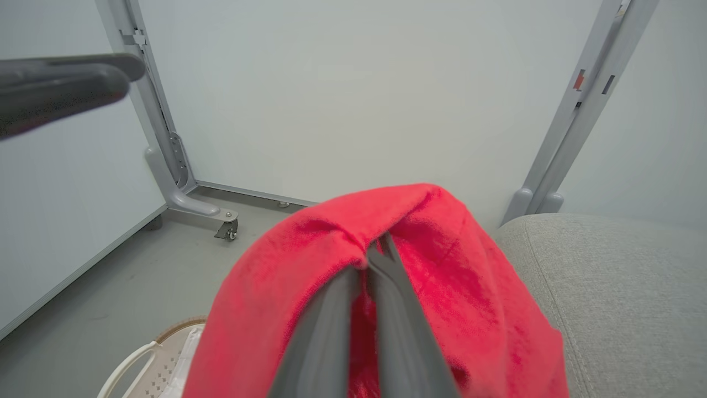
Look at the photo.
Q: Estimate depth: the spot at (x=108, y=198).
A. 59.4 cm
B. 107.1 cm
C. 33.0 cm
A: A
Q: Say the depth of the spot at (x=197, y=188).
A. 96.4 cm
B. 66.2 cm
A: A
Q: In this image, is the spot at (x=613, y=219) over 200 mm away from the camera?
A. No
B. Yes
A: B
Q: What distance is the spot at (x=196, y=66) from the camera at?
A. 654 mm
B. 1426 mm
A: A
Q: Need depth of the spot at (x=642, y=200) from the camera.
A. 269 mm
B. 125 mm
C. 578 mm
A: C
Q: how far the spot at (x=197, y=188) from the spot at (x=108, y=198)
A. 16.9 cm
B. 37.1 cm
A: B
